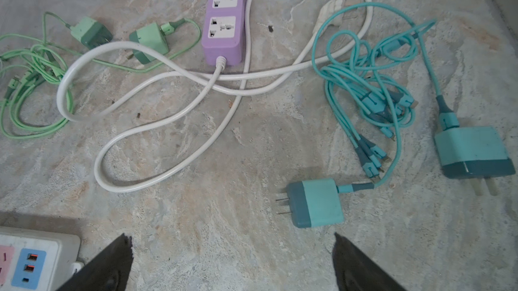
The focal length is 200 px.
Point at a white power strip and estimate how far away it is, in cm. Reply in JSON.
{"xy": [10, 263], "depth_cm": 23.0}
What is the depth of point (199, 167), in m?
0.25
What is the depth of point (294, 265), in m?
0.21
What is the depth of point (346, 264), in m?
0.08
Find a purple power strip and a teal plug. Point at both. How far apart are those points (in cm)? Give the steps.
Purple power strip: pixel (223, 33), depth ~ 25.6 cm
Teal plug: pixel (313, 195), depth ~ 20.0 cm
Difference across the image ~ 19.8 cm
Depth difference = 25.6 - 20.0 = 5.6 cm
Total distance = sqrt(difference across the image**2 + depth difference**2) = sqrt(19.8**2 + 5.6**2) = 20.6 cm
